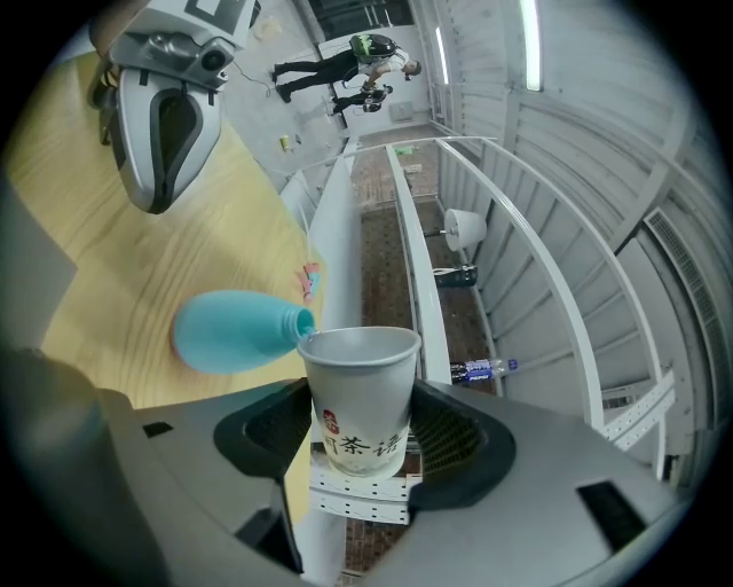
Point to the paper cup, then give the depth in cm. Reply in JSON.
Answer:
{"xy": [355, 396], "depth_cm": 6.0}

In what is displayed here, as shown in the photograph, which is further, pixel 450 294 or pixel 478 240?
pixel 450 294

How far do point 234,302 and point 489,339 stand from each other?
1092mm

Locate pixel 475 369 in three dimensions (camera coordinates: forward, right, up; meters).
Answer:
(0.402, 0.308, -0.204)

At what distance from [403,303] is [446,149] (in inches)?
45.56

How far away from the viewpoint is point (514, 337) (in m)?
0.624

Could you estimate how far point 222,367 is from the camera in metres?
0.111

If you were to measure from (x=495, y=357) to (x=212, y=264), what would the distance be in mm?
1125

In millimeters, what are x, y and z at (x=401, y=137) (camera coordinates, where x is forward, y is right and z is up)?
(3260, 927, 3796)

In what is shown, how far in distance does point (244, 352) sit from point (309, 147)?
277.8 cm

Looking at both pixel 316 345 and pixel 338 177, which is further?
pixel 338 177

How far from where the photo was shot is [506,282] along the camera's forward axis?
2.200 ft

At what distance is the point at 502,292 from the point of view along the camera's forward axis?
70.4 centimetres

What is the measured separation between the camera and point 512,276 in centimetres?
60.4

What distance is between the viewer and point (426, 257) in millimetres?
497

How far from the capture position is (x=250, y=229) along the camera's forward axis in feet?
0.760

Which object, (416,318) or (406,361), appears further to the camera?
(416,318)

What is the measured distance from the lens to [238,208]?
20.9cm
